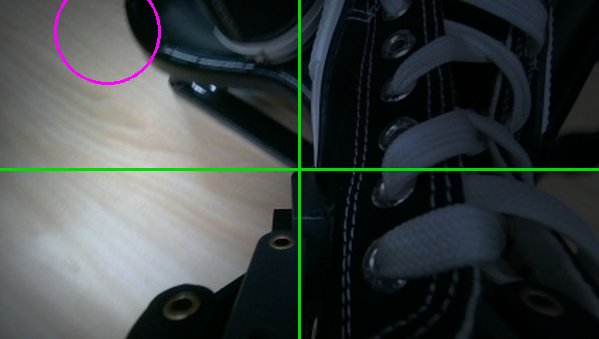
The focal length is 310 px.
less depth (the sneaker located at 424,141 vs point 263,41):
The sneaker located at 424,141
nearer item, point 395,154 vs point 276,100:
Point 395,154
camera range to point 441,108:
0.072 m
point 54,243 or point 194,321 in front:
Point 194,321
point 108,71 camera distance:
0.310 m
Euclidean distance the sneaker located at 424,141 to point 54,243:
0.310 m
